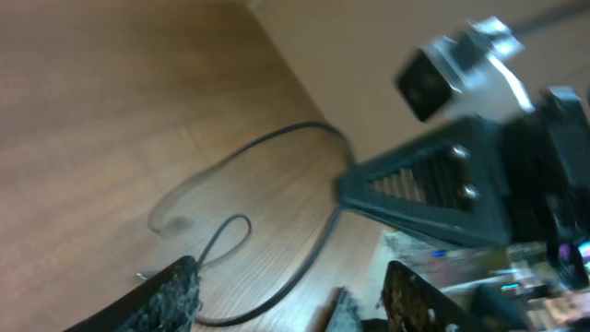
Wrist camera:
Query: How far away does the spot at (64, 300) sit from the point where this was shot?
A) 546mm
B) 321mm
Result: B
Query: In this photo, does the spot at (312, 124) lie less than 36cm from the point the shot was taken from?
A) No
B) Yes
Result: A
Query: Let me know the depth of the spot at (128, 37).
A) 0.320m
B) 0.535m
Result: B
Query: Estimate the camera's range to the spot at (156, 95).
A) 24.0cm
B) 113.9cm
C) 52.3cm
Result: C
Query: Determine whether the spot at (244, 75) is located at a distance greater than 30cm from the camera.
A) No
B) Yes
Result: B
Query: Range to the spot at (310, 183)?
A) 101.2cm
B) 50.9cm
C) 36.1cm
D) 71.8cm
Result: D
